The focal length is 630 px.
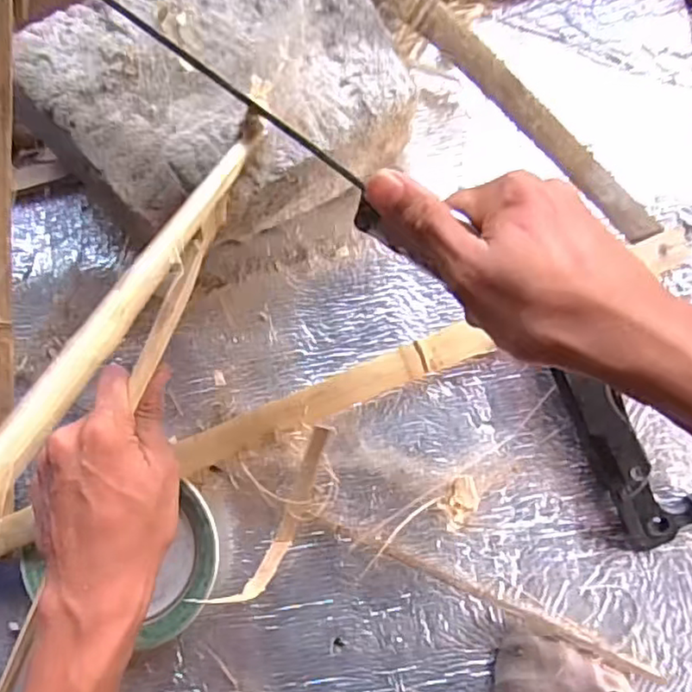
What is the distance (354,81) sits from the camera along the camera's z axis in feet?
1.235

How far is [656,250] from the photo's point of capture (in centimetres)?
43.1

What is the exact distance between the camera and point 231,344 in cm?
42.9

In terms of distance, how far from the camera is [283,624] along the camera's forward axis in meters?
0.411

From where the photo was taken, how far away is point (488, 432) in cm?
43.0

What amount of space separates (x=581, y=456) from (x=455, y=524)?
0.310 feet

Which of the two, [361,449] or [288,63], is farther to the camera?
[361,449]

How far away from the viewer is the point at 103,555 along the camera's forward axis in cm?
31.5

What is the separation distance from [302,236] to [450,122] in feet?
0.432

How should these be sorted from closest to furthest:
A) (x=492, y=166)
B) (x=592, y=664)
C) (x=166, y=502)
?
1. (x=166, y=502)
2. (x=592, y=664)
3. (x=492, y=166)

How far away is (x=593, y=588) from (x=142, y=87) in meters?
0.418

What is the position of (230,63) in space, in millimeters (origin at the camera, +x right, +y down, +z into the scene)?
(-67, -160, 371)

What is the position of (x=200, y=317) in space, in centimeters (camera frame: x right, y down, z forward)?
(-10.1, -1.9, 43.2)

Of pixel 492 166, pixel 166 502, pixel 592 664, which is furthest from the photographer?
pixel 492 166

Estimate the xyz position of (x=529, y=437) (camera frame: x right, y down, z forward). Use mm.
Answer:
(122, 62, 431)

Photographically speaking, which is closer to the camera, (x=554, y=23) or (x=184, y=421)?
(x=184, y=421)

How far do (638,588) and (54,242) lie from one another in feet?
1.525

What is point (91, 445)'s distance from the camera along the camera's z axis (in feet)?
1.060

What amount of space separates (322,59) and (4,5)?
0.573 ft

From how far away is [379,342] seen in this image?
1.423 feet

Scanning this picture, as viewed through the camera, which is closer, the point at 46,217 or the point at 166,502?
the point at 166,502

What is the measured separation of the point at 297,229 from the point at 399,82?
0.367 ft

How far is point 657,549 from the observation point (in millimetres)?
425
